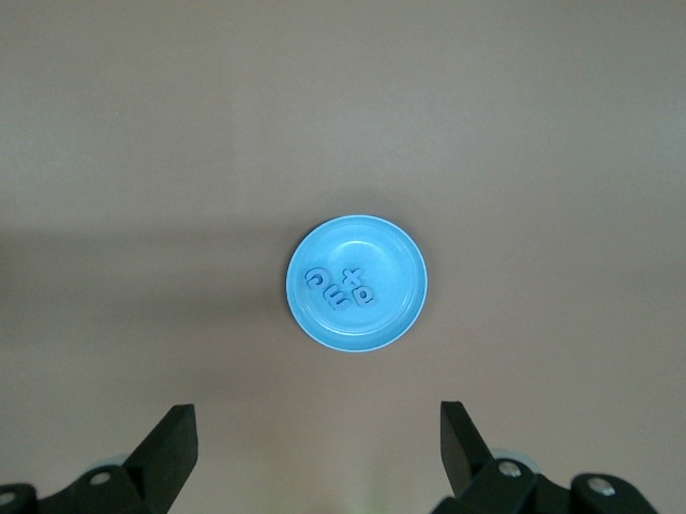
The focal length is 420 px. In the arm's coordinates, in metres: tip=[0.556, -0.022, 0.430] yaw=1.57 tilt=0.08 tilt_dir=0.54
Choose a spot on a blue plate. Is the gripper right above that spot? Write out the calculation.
Blue plate: at (400, 319)
Spot straight below the gripper: (322, 246)
Error right in the image ≈ 0.109 m
Error up in the image ≈ -0.108 m
Image right, in the arm's axes = (cos(yaw), sin(yaw)) = (cos(1.57), sin(1.57)) = (0.001, 1.000)
Image up, in the arm's axes = (-sin(yaw), cos(yaw)) = (-1.000, 0.001)
Move = error right · image right + error up · image up = 0.109 · (0.001, 1.000) + (-0.108) · (-1.000, 0.001) = (0.108, 0.109) m
New position = tip + move = (0.556, -0.022) + (0.108, 0.109) = (0.664, 0.087) m
Length of the move = √(0.108² + 0.109²) = 0.153 m
Lined up (within 0.02 m)? 0.153 ≥ 0.02, so no
